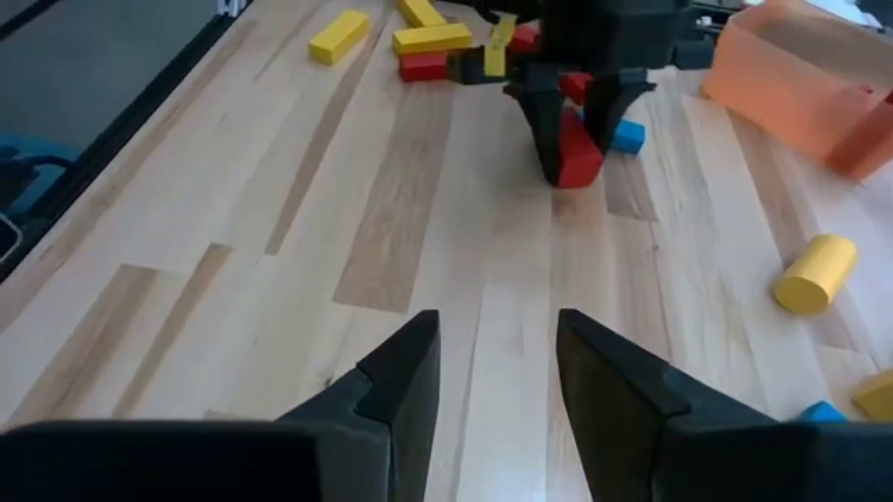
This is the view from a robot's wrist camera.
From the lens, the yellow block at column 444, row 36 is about 44cm away.
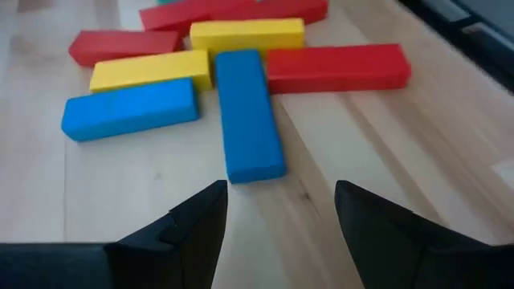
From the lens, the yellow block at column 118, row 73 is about 16cm away.
